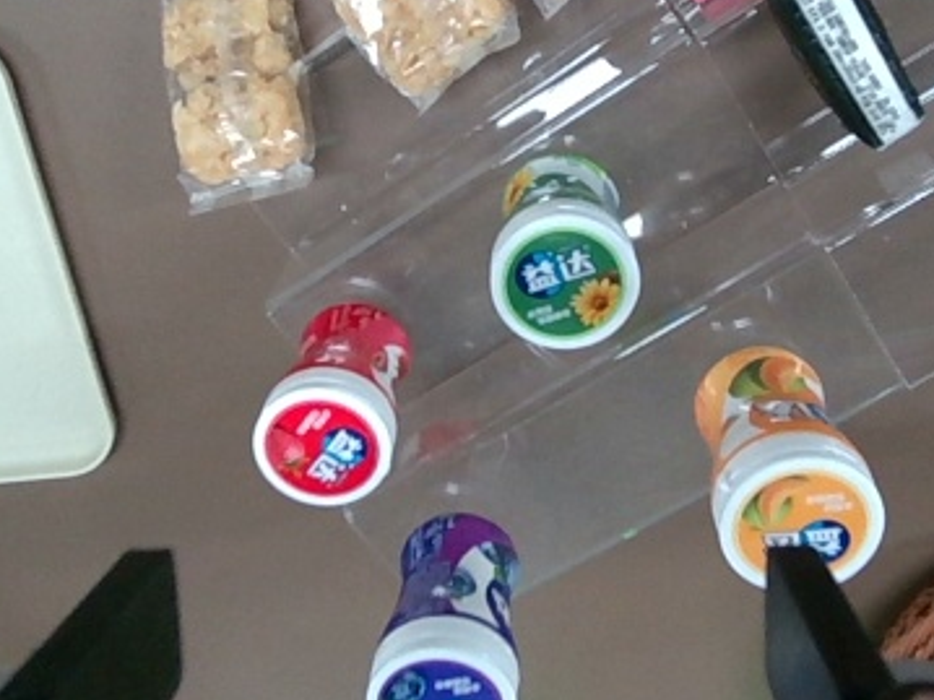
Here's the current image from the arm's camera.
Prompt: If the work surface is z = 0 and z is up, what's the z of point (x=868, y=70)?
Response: 14 cm

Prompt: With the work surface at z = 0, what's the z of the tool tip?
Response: 38 cm

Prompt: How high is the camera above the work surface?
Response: 51 cm

